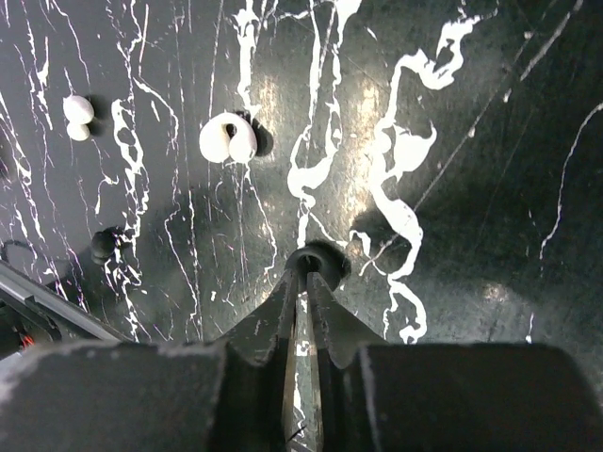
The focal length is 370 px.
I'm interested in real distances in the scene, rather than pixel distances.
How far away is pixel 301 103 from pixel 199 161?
0.072m

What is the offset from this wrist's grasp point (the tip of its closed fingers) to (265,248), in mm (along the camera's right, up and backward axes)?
(-19, 10, -46)

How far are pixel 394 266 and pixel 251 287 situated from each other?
0.294 feet

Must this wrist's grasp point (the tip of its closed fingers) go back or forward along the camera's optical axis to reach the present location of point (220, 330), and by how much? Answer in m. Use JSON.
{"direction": "back", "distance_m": 0.063}

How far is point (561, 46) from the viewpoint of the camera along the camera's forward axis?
4.11 inches

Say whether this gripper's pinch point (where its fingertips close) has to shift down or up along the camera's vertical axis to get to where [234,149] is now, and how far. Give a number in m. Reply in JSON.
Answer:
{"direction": "up", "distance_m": 0.056}

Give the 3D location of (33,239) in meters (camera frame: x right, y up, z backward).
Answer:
(-0.266, -0.009, -0.357)

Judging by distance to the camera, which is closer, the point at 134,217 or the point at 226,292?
the point at 226,292

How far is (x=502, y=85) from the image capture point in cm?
11.5

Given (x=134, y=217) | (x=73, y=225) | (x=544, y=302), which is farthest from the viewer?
(x=73, y=225)

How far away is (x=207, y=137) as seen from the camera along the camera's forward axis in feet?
0.564

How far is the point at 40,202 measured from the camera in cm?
32.1

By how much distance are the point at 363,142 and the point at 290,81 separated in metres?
0.040

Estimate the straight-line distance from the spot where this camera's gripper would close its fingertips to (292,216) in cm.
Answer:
3.9

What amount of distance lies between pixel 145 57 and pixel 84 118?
6.6cm

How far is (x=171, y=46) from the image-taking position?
180mm

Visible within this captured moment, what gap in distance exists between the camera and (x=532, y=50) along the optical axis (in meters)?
0.108

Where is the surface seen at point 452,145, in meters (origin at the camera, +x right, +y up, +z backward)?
(0.052, 0.030, -0.129)

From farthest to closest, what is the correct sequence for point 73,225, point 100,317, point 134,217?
point 100,317 → point 73,225 → point 134,217

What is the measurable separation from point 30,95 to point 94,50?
0.096 meters

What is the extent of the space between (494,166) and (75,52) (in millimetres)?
241

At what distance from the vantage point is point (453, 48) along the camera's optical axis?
0.118 metres

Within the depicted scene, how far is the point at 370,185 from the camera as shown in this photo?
0.494 ft

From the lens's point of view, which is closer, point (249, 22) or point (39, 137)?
point (249, 22)

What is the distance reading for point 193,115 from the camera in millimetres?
188

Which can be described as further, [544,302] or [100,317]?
[100,317]

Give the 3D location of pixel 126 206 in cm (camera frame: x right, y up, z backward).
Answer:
(-12.1, 1.6, -25.0)
